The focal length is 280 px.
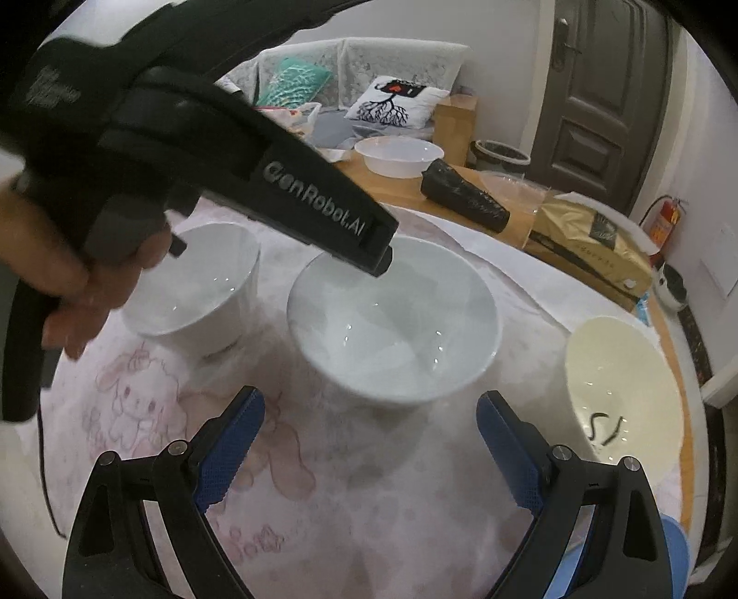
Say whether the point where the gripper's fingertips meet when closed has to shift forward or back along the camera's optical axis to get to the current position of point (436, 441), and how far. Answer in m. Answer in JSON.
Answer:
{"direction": "forward", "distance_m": 0.029}

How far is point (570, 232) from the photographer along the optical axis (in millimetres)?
226

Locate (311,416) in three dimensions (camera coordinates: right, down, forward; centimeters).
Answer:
(-3.6, 6.4, 16.9)

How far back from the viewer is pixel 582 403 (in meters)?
0.164

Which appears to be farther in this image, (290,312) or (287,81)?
(287,81)

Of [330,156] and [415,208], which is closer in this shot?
[415,208]

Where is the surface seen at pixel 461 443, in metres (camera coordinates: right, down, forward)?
(0.058, 0.080, 0.156)

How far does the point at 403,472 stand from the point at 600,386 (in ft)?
0.550

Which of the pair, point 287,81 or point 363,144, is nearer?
point 363,144

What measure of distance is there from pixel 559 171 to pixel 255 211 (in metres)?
2.011

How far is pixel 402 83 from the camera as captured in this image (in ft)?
3.350

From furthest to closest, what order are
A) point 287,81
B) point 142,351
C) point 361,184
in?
point 287,81
point 361,184
point 142,351

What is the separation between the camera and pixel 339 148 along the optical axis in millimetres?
817

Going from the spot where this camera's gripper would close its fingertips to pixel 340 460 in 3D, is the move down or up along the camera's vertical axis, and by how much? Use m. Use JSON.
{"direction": "down", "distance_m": 0.049}

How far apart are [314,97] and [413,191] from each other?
1368 mm

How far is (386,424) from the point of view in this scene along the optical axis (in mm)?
166

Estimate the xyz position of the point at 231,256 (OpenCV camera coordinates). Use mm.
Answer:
(-112, -48, 212)

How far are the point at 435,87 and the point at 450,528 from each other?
1.550 m

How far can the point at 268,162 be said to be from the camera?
2.03 inches

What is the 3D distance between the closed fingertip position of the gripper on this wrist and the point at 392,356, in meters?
0.069

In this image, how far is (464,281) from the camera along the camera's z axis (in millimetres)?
172

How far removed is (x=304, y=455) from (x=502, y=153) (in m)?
1.507

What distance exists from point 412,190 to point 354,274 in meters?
0.238

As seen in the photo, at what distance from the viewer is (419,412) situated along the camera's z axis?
0.562ft

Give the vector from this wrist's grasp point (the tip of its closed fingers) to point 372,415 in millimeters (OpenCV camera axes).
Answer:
(2, 27, 41)

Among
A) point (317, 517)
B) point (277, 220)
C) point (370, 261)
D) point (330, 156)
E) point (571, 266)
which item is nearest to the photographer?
point (277, 220)

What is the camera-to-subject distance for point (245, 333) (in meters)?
0.209
